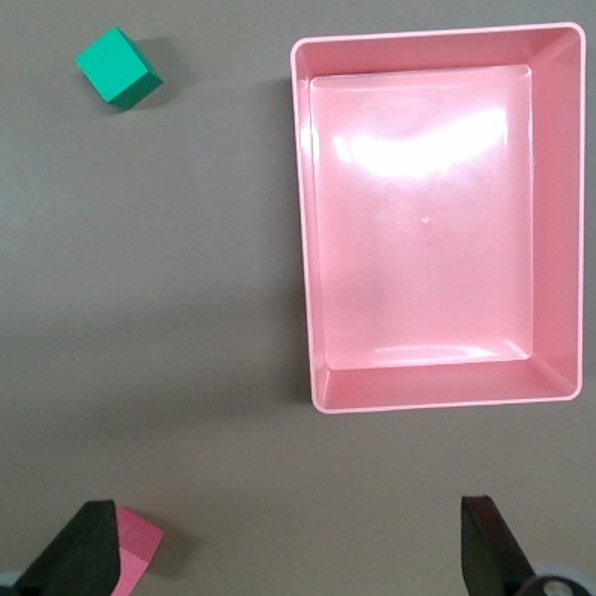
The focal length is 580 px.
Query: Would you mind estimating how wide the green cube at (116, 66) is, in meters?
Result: Around 0.054 meters, I'd say.
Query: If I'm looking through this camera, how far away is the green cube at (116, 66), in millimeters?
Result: 526 millimeters from the camera.
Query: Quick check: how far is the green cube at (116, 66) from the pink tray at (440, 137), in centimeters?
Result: Approximately 31.1 centimeters.
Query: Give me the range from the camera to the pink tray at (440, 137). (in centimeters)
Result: Its depth is about 57.6 centimeters.
